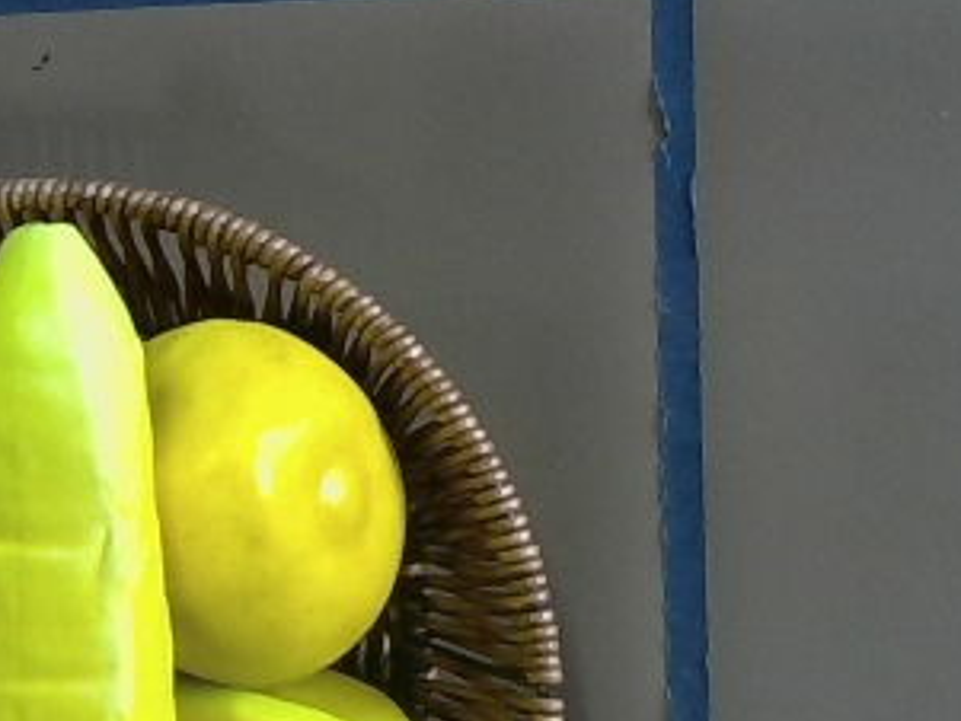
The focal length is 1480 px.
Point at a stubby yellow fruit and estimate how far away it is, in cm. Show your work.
Pixel: (279, 483)
Opposite edges: (263, 327), (298, 676)
Span in pixels = √((298 − 263)² + (676 − 327)²) = 351 px
Actual span ≈ 7.2 cm
Distance = focal length × actual span / span in pixels = 1480 × 7.2 / 351 = 30.4 cm
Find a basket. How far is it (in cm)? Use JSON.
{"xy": [461, 649], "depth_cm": 34.6}
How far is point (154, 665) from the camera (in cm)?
26.3
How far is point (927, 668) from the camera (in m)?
0.352
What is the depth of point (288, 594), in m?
0.296
